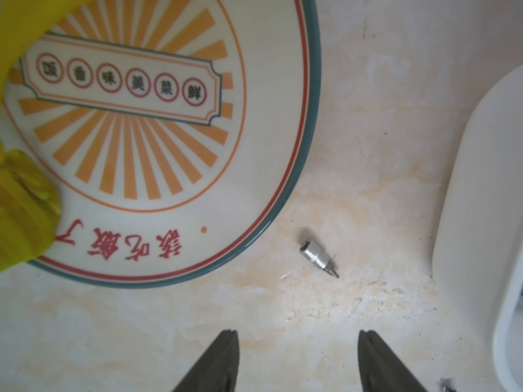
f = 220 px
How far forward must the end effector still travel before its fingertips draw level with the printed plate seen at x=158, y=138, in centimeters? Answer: Close to 6.3 centimetres.
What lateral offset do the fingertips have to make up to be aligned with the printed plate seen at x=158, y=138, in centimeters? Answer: Just about 7.2 centimetres left.
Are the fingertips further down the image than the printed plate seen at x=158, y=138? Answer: Yes.
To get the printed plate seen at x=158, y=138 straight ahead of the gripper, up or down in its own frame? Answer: Move up.
